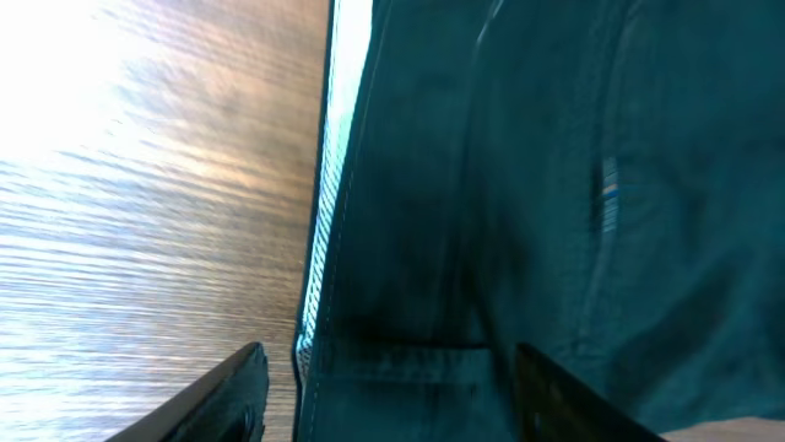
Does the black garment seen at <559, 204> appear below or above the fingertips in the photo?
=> The black garment seen at <559, 204> appears above the fingertips in the photo.
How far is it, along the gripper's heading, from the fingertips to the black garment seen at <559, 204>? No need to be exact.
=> That'd be 8 cm.
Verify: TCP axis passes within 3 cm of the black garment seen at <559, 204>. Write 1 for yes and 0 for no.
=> 0
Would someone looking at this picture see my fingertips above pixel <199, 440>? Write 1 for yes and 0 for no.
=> 1.
